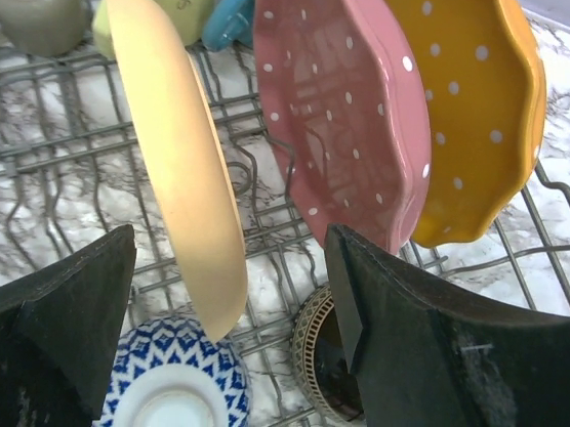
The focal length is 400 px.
If the robot shifts sideways to the camera's left, does it go away from or toward the orange scalloped plate seen at (464, 25)?
Answer: away from
To slide the orange scalloped plate seen at (464, 25) toward the centre of the photo, which side of it should I push, right or left?
Answer: right
